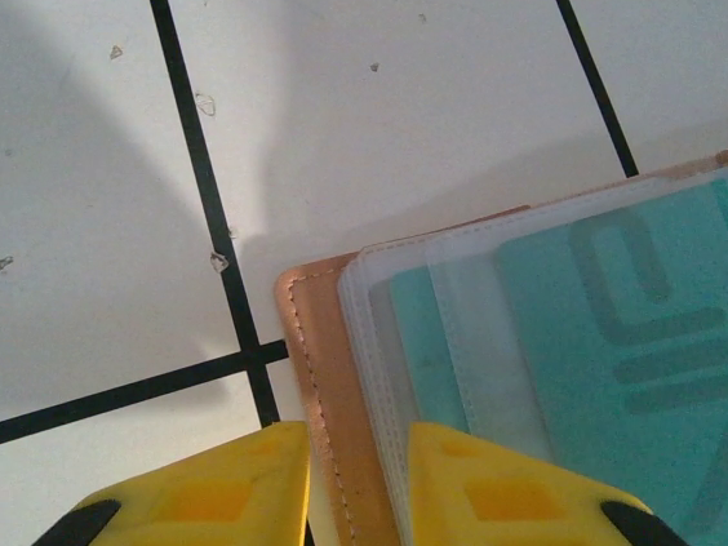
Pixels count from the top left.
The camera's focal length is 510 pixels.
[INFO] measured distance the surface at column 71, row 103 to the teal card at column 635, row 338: 5 inches.
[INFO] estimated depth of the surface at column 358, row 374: 4 inches.
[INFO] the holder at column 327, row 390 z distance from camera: 4 inches.
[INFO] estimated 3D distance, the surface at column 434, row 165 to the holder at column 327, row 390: 2 inches.
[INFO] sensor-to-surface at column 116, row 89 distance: 4 inches.
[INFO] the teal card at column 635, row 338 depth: 5 inches.
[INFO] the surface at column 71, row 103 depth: 4 inches.
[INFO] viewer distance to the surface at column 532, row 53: 5 inches.
